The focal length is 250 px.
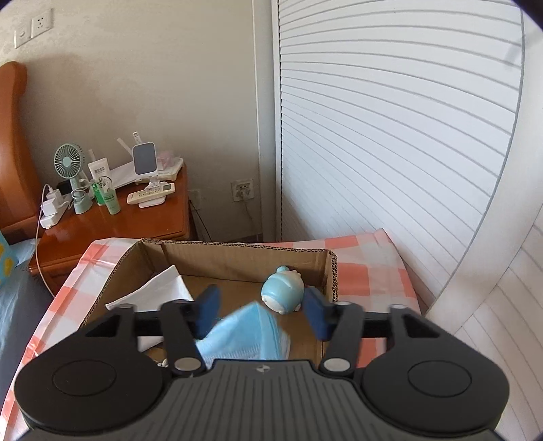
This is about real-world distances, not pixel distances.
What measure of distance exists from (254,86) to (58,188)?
754mm

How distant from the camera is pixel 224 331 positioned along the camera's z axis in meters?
0.227

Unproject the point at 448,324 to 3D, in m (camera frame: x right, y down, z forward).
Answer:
(0.228, 0.112, 0.235)

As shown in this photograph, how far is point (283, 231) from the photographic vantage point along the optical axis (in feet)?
3.509

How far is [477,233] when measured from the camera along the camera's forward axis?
0.608ft

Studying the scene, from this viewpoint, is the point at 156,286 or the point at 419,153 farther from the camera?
the point at 419,153

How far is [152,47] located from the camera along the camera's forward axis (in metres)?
0.581

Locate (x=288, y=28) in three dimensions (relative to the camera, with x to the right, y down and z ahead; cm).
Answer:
(7.1, -57.5, 53.7)

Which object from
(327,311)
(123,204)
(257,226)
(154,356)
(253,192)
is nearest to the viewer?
(327,311)

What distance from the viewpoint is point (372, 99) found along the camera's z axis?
1.139 ft

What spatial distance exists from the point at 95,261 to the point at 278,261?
0.333 meters

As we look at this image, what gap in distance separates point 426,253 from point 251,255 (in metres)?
0.253

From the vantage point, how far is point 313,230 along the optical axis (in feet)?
2.457

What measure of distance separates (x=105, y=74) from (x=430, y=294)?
3.313 ft

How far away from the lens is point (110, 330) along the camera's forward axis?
0.238 ft

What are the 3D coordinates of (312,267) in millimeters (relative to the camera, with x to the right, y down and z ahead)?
(58, 41, 297)

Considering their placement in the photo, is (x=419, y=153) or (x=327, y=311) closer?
(x=327, y=311)

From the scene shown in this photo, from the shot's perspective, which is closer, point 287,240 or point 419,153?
point 419,153

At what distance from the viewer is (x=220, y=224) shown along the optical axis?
1.077 meters

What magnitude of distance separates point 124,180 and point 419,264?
77.7 cm

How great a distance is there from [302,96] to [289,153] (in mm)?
230

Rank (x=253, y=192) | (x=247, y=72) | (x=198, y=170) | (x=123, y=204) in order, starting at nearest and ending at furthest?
(x=123, y=204) < (x=247, y=72) < (x=198, y=170) < (x=253, y=192)

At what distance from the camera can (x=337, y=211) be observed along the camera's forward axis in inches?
22.62
